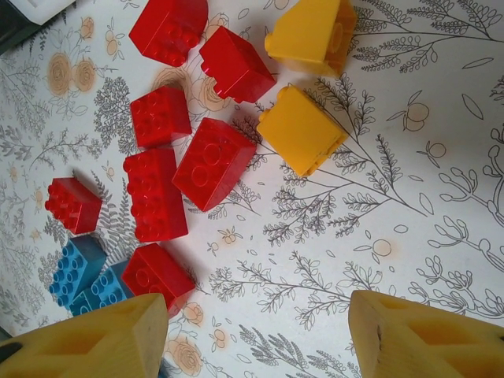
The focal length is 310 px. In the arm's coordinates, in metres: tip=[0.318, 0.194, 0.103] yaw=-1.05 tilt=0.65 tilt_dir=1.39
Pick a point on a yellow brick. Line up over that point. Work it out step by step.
Yellow brick: at (310, 38)
Where the gripper would land: (337, 246)
Offset right in the image ≈ -0.001 m
Offset up in the image ≈ 0.100 m
Image right, in the arm's axes = (cos(yaw), sin(yaw)) = (cos(-1.05), sin(-1.05)) = (0.498, -0.867)
Image up, in the arm's axes = (-sin(yaw), cos(yaw)) = (0.867, 0.498)
Move = offset right × image right + offset up × image up = -0.001 × (0.498, -0.867) + 0.100 × (0.867, 0.498) = (0.086, 0.051) m
Target = tip + move = (0.318, 0.194) + (0.086, 0.051) = (0.404, 0.245) m
Length of the move = √(0.086² + 0.051²) = 0.100 m
Lined up to begin with (within 0.02 m)? 0.100 ≥ 0.02, so no
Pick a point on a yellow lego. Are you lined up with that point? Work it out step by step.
Yellow lego: at (302, 133)
Where the gripper would land: (337, 246)
Offset right in the image ≈ -0.014 m
Offset up in the image ≈ 0.061 m
Image right, in the arm's axes = (cos(yaw), sin(yaw)) = (cos(-1.05), sin(-1.05)) = (0.498, -0.867)
Image up, in the arm's axes = (-sin(yaw), cos(yaw)) = (0.867, 0.498)
Move = offset right × image right + offset up × image up = -0.014 × (0.498, -0.867) + 0.061 × (0.867, 0.498) = (0.046, 0.043) m
Target = tip + move = (0.318, 0.194) + (0.046, 0.043) = (0.364, 0.237) m
Length of the move = √(0.046² + 0.043²) = 0.063 m
Lined up (within 0.02 m)? 0.063 ≥ 0.02, so no
